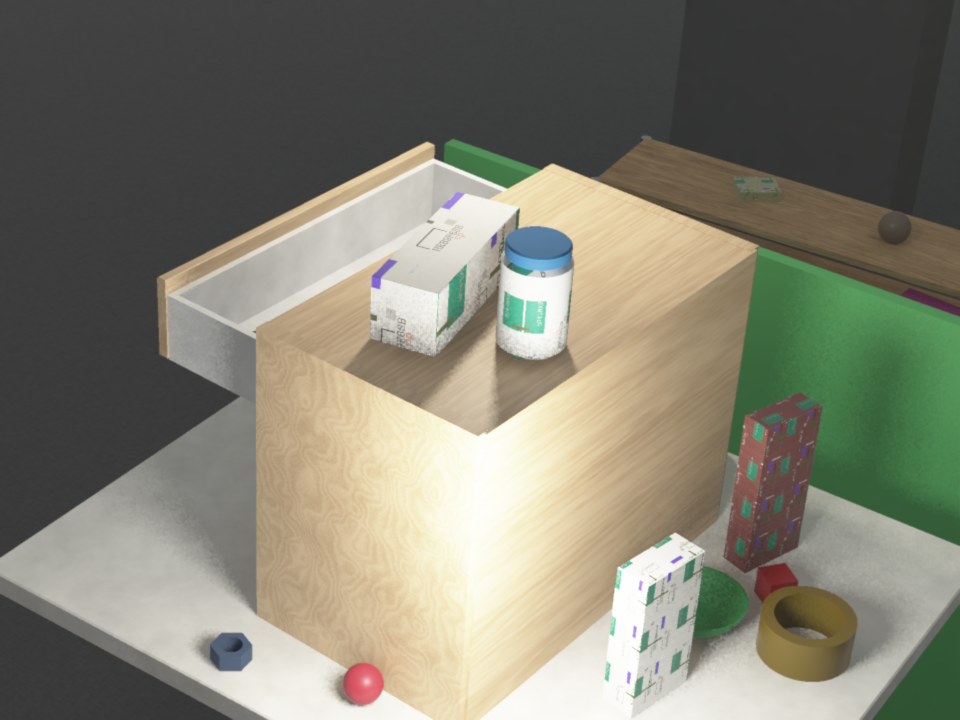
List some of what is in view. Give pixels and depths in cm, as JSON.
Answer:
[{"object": "box", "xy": [441, 274], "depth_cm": 193.1}]

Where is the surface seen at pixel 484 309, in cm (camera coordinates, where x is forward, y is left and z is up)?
(202.1, -0.5, 5.1)

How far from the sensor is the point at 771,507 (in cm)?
224.3

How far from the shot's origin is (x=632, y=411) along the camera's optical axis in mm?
2060

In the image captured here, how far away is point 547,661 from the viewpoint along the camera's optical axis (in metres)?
2.123

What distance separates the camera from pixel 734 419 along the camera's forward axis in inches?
105.38

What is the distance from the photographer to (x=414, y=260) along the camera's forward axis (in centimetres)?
195.1

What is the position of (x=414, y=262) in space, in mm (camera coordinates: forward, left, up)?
(1948, 64, 95)

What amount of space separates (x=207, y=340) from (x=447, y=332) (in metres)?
0.277

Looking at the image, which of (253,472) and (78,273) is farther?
(78,273)

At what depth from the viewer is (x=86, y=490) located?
3823 mm

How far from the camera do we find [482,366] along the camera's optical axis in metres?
1.930

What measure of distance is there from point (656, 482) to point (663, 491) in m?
0.028

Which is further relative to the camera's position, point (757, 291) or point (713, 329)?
point (757, 291)

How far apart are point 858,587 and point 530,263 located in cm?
64.2

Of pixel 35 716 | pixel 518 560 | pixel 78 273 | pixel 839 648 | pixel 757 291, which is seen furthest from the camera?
pixel 78 273

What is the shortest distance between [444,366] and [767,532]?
528 millimetres

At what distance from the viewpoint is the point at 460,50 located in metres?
5.679
